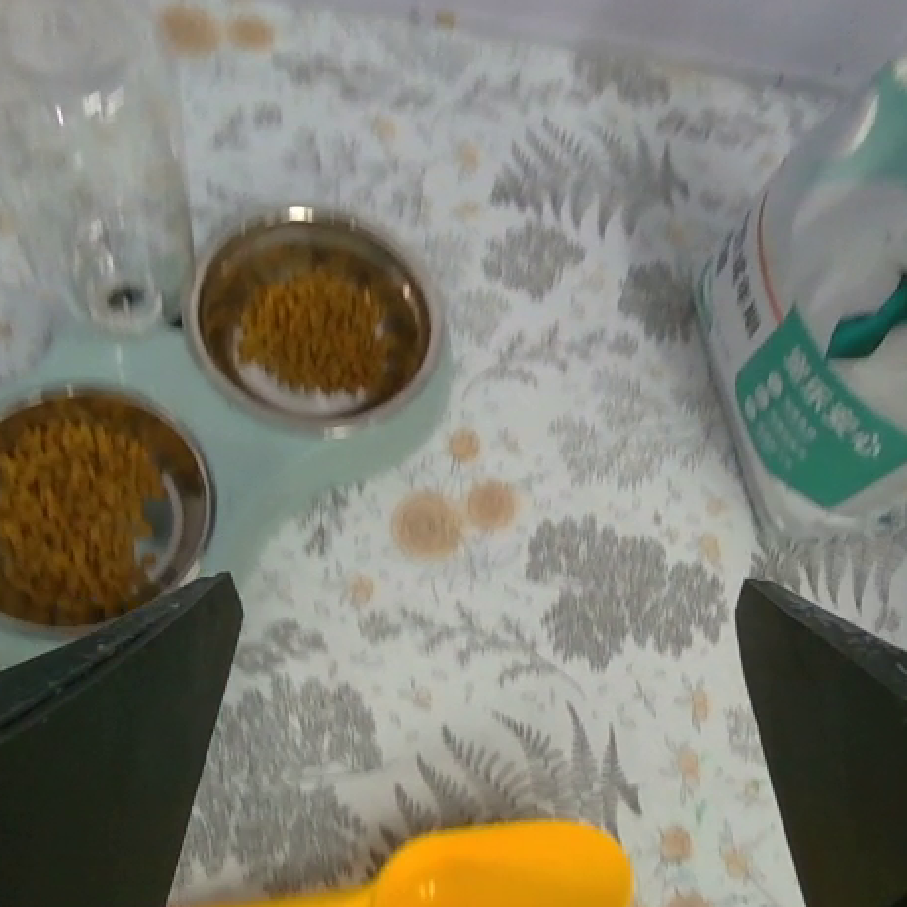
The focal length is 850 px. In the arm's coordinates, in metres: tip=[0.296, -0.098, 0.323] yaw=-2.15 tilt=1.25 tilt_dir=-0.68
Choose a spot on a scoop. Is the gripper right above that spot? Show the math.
Scoop: pixel (500, 884)
Spot straight below the gripper: (310, 728)
Offset right in the image ≈ 0.094 m
Offset up in the image ≈ -0.073 m
Image right, in the arm's axes = (cos(yaw), sin(yaw)) = (cos(-2.15), sin(-2.15)) = (-0.547, -0.837)
Image up, in the arm's axes = (-sin(yaw), cos(yaw)) = (0.837, -0.547)
Move = offset right × image right + offset up × image up = 0.094 × (-0.547, -0.837) + (-0.073) × (0.837, -0.547) = (-0.113, -0.039) m
Target = tip + move = (0.296, -0.098) + (-0.113, -0.039) = (0.183, -0.137) m
Distance to move = √((-0.113)² + (-0.039)²) = 0.120 m
Lined up (within 0.02 m)? 0.120 ≥ 0.02, so no
